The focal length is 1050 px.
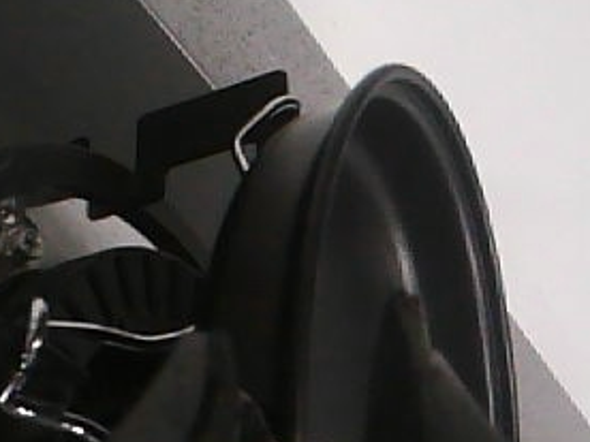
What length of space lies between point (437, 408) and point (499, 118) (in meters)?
0.438

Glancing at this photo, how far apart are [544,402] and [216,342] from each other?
1.917ft

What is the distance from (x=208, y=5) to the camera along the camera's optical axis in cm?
40.7

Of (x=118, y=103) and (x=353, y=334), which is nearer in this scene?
(x=353, y=334)

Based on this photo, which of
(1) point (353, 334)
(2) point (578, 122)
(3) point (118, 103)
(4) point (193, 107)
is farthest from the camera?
(2) point (578, 122)

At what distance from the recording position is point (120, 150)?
1.075ft

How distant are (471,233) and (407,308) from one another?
0.179m

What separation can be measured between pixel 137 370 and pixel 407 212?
9.0 cm

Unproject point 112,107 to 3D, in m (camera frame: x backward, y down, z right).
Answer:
(-0.329, -0.036, -0.057)

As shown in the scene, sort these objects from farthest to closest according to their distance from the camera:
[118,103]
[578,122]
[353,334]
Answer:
[578,122]
[118,103]
[353,334]

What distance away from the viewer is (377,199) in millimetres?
277

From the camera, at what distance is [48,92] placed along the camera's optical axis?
0.301 meters

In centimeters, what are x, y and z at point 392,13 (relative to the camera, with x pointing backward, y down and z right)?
(-47.9, -9.6, 4.5)

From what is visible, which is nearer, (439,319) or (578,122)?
(439,319)

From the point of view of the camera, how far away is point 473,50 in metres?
0.491

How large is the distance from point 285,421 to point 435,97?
0.466 ft

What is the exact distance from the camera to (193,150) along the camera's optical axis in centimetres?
29.0

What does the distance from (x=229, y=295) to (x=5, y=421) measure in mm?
63

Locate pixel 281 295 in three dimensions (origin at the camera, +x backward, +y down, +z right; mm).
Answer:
(-166, 12, -2)

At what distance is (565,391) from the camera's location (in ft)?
2.388

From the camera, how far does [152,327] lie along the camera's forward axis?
0.809ft

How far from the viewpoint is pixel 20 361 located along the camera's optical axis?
183mm

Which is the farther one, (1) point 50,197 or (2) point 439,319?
(2) point 439,319
